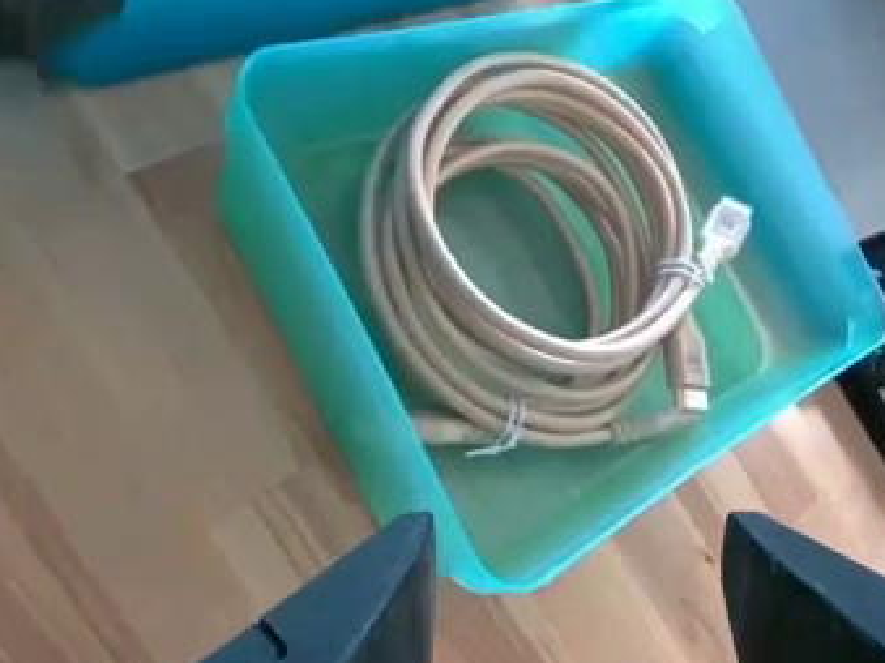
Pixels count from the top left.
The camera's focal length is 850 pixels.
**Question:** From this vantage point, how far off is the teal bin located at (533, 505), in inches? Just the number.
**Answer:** 13.7

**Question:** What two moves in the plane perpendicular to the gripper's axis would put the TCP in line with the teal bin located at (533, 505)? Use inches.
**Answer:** left 0.1 / down 4.2

